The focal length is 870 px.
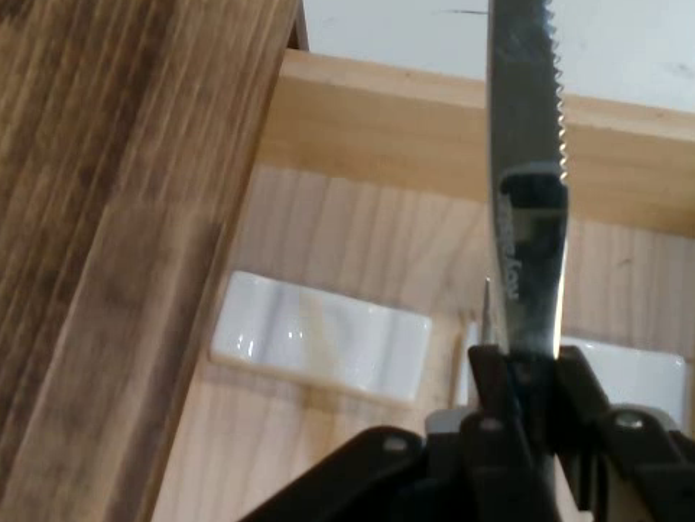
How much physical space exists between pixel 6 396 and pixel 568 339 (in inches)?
10.11

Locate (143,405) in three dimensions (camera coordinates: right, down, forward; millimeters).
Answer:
(-74, 52, 321)

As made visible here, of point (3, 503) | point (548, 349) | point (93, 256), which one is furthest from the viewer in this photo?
point (93, 256)

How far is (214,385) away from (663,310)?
22.9cm

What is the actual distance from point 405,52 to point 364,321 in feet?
0.645

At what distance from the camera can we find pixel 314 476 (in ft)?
0.415

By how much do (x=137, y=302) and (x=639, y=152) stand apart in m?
0.231

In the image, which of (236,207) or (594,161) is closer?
(236,207)

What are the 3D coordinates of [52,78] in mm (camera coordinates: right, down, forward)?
(-126, -78, 378)

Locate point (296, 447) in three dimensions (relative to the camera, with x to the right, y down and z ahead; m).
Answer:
(-0.024, 0.090, 0.423)

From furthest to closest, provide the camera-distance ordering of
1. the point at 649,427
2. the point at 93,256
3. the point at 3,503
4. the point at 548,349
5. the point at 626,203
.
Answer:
the point at 626,203
the point at 93,256
the point at 3,503
the point at 548,349
the point at 649,427

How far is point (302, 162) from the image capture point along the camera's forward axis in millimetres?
473

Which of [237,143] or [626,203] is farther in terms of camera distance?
[626,203]

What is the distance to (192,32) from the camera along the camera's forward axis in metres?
0.384

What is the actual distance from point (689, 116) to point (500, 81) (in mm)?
262

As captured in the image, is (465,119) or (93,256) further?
(465,119)

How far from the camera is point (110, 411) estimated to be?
1.051ft

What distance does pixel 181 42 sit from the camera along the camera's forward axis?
1.254ft

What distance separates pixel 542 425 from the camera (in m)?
0.170

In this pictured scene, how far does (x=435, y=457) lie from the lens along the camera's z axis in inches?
5.46

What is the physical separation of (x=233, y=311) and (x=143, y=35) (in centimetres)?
13.6

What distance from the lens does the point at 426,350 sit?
41.9 centimetres

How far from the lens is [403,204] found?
46.8cm
